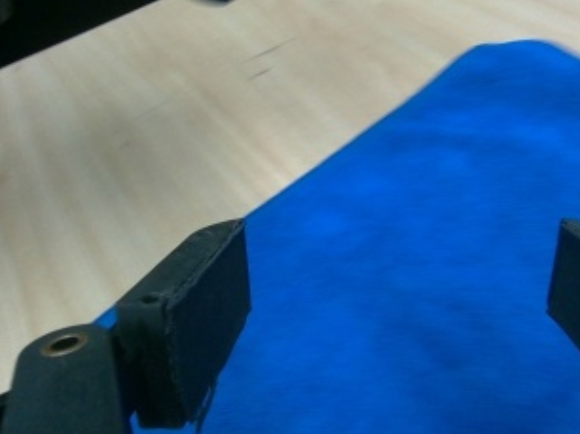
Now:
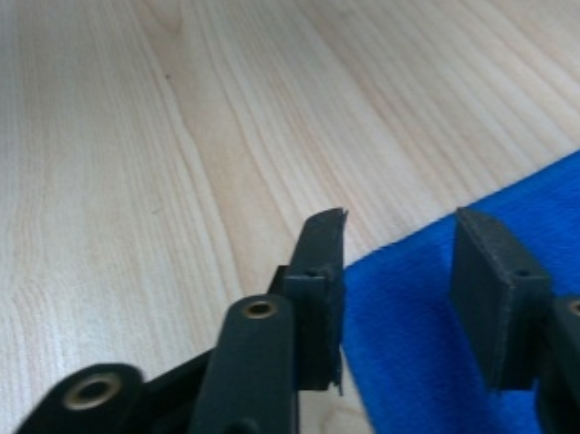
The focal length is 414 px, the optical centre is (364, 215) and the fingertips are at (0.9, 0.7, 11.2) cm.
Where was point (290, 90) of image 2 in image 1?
[81, 208]
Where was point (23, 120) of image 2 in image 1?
out of view
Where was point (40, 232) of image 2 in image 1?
out of view
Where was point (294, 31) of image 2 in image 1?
[87, 164]
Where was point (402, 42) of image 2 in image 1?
[166, 165]
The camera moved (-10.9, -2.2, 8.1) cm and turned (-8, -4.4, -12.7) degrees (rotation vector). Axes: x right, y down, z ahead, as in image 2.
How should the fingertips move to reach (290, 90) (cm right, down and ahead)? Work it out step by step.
Match in image 1: (81, 208)
Lens distortion: small
With the camera's turn undone = (81, 208) rotated by (8, 4.4, 12.7) degrees = (134, 94)
Shift in x = 134 − 290 = -156 px
Pixels from centre = 134 − 364 = -230 px
Depth = (focal length × move right − pixels from centre × move ahead) ÷ shift = (414 × (-10.9) − (-230) × 8.1) ÷ (-156) = (-4512.6 − (-1863)) ÷ (-156) = -2649.6 ÷ (-156) = 17.0 cm
Right of the camera = (x − centre x) × depth ÷ focal length = (290 − 364) × 17.0 ÷ 414 = -3.0 cm
Down from the camera = (y − centre y) × depth ÷ focal length = (90 − 215) × 17.0 ÷ 414 = -5.1 cm
From the fingertips = (right, down, depth) − fingertips = (-3.0, -5.1, 17.0) − (0.9, 0.7, 11.2) = (-3.9, -5.8, 5.8) cm
Would the fingertips close on that exact spot? no
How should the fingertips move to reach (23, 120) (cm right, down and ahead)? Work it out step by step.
Match in image 1: out of view, so can't triangulate
Depth ≈ 16.6 cm
Right of the camera ≈ -13.9 cm
Down from the camera ≈ -3.9 cm
From the fingertips = (right, down, depth) − fingertips = (-13.9, -3.9, 16.6) − (0.9, 0.7, 11.2) = (-14.8, -4.6, 5.4) cm
Would the fingertips close on that exact spot? no
